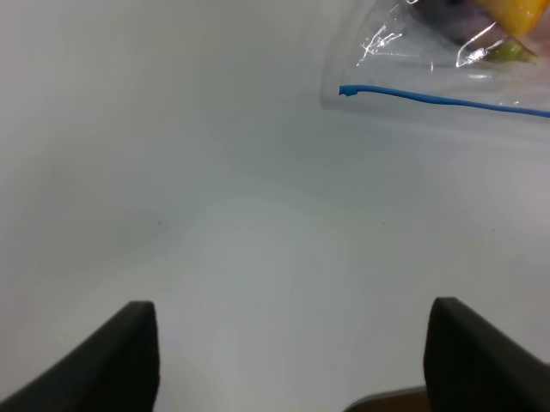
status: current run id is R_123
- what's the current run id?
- it's R_123
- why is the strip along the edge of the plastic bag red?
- it's not red, it's blue
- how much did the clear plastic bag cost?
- i can't tell the price of the bag from a photo.
- If you stretched a string from the spot at 533,348 straight to the zipper strip @ 429,97, how long would it be?
- about 10.3 inches
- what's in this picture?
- a clear plastic bag with a blue seal and some colourful items inside sits at the top right of a pale surface, with two dark gripper fingers at the bottom and a bit of something brown between them.
